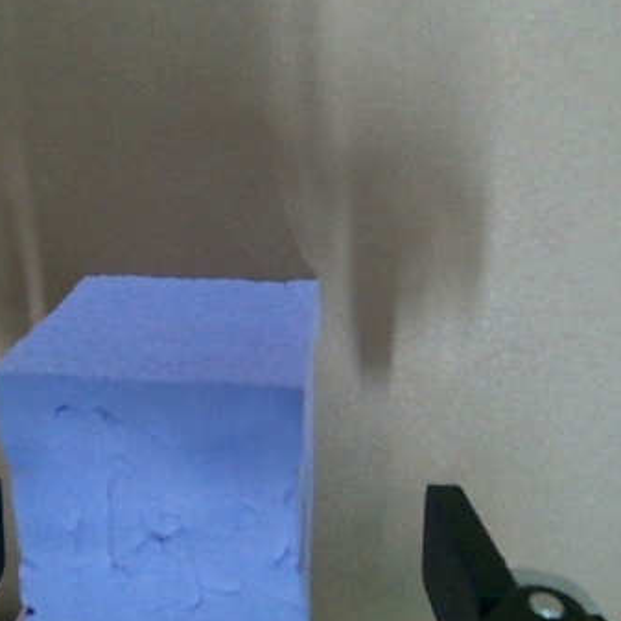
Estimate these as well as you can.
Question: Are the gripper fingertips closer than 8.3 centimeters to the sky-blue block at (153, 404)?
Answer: Yes

